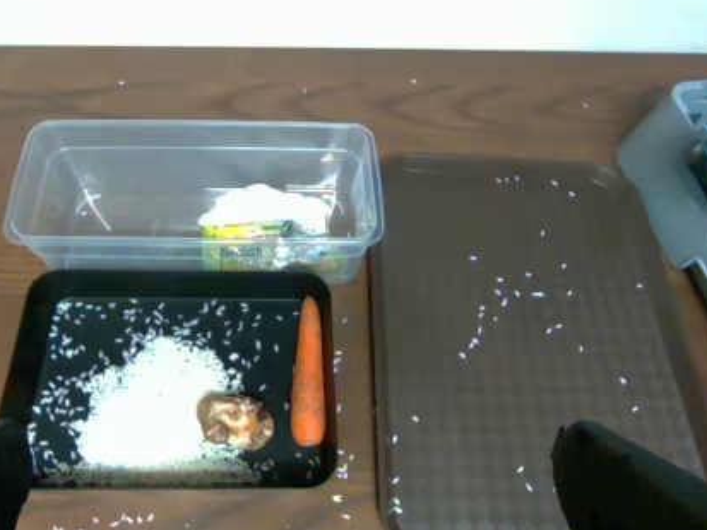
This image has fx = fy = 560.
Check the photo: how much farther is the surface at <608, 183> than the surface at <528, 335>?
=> Roughly 4.0 inches.
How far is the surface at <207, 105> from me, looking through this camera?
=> Depth: 25.3 inches.
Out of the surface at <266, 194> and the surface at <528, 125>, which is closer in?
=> Should be the surface at <266, 194>.
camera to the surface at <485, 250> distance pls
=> It's 23.3 inches away.
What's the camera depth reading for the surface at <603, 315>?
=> I'd estimate 22.5 inches.
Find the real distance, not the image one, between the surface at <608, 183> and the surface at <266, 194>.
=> 15.2 inches or so.
